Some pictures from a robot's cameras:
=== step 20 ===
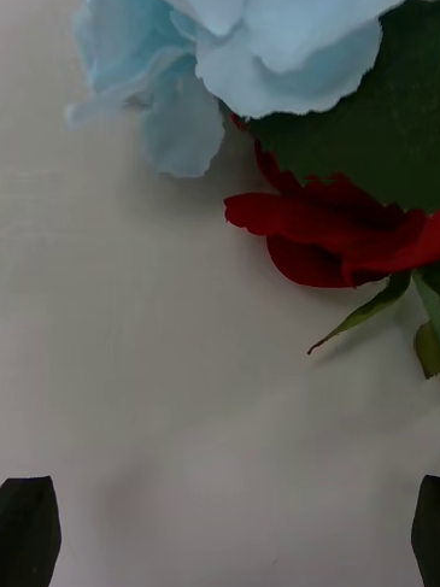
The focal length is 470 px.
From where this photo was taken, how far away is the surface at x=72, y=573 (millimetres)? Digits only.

141

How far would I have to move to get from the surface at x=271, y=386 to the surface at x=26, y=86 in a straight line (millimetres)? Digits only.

122

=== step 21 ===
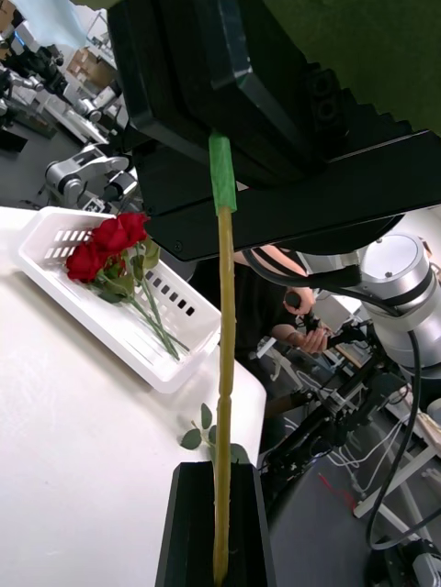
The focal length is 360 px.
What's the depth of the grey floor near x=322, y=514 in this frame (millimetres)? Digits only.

2047

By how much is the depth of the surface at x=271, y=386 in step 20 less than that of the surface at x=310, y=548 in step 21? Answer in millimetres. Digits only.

1593

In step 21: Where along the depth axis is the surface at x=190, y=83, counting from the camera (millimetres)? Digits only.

69

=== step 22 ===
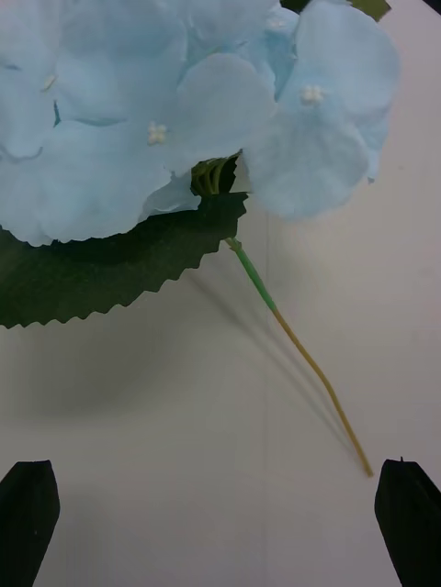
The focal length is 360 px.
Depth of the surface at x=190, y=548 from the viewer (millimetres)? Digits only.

169

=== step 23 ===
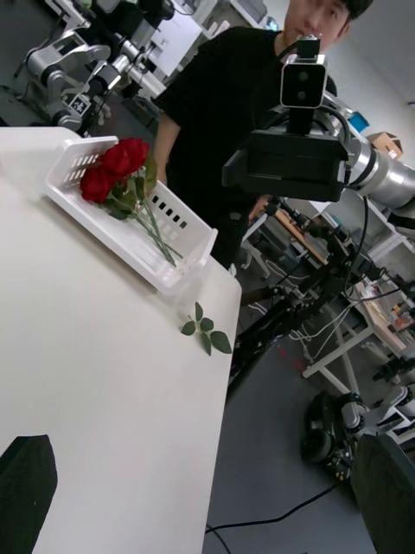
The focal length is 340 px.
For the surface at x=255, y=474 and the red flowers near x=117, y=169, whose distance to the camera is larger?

surface at x=255, y=474

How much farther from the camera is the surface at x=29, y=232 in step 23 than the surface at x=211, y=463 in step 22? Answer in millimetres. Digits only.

407

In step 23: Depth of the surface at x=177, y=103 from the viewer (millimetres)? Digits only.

1061

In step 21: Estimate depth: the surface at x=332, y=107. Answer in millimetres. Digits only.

97

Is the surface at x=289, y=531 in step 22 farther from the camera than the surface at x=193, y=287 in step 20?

yep

